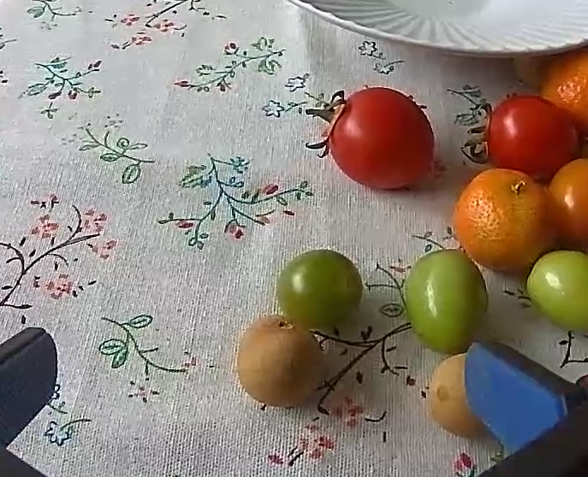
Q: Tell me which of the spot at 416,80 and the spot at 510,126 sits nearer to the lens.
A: Closer: the spot at 510,126
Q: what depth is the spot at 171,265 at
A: 0.223 metres, roughly.
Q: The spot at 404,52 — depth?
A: 0.296 metres from the camera.
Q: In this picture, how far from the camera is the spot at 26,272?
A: 0.218 metres from the camera.
